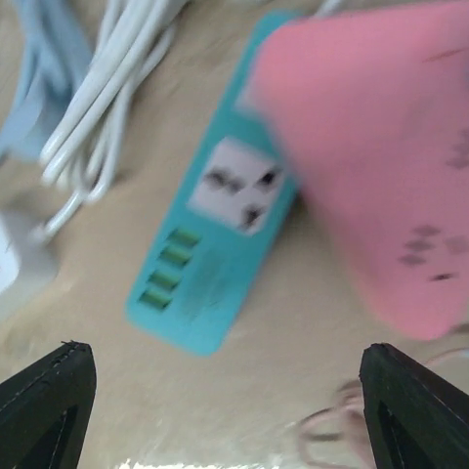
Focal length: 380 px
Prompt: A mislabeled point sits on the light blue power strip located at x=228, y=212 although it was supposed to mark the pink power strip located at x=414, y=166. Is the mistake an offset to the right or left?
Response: Left.

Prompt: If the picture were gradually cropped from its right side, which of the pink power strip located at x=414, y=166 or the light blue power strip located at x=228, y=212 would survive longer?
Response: The light blue power strip.

